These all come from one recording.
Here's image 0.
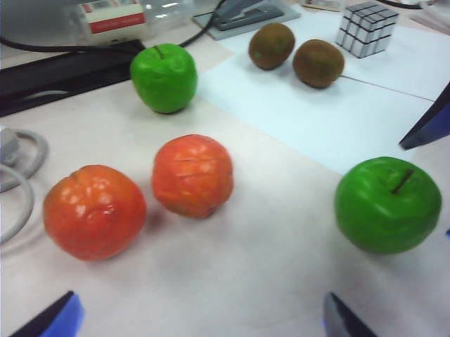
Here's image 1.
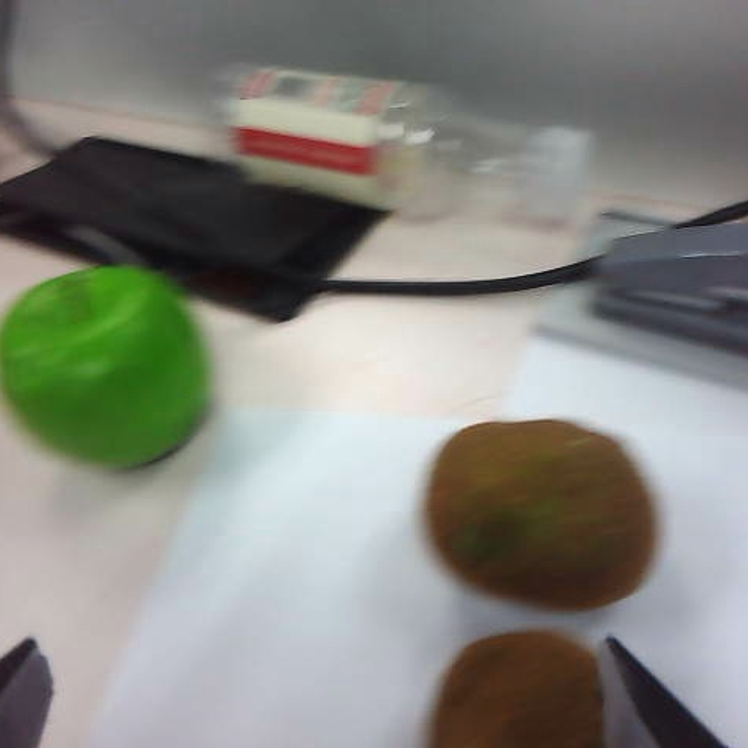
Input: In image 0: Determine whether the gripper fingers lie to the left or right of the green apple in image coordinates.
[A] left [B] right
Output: A
